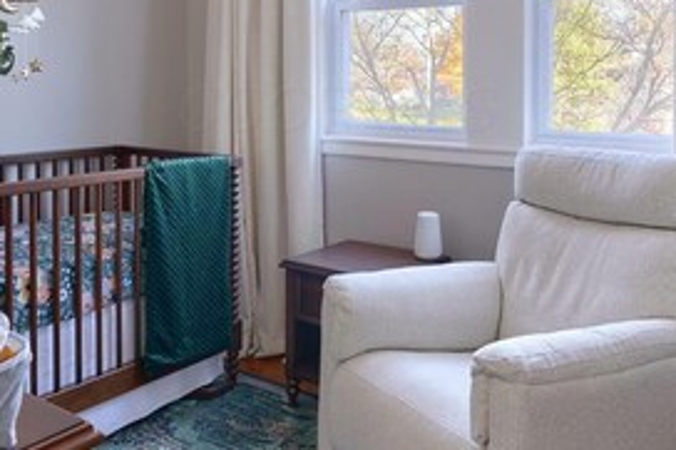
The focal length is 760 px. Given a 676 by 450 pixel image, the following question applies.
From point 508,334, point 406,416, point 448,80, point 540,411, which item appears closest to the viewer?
point 540,411

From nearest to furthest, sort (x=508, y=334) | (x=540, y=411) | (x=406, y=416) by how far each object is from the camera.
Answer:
(x=540, y=411) → (x=406, y=416) → (x=508, y=334)

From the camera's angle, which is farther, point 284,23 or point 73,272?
point 284,23

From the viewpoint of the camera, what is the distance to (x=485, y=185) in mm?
2807

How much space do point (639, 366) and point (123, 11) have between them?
2595 millimetres

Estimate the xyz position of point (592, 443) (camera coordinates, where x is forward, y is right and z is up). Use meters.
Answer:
(1.59, 0.51, -0.42)

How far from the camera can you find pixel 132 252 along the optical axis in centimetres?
263

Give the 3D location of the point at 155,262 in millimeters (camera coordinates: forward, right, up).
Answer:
(2631, -623, -114)

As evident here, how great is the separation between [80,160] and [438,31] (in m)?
1.60

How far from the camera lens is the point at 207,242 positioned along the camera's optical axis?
2.80m

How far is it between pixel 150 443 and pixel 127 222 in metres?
0.75

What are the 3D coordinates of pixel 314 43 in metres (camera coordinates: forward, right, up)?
(3.03, -0.10, 0.75)

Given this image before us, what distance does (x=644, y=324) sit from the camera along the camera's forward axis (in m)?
1.75

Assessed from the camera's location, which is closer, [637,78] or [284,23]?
[637,78]

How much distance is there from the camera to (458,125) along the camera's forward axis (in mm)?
2929

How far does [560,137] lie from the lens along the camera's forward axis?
267cm

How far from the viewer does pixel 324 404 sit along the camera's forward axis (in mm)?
2155

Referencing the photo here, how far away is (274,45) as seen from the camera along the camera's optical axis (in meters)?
3.12

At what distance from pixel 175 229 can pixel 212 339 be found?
1.49 feet

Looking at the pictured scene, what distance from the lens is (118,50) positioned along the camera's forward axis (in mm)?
3297

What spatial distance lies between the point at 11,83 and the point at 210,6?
91 cm

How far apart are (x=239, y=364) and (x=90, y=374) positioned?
31.0 inches

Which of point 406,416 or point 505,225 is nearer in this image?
point 406,416
